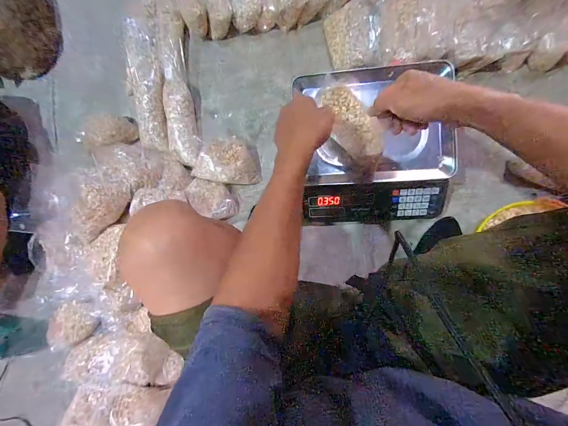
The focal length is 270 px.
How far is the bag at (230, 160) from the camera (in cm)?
67.3
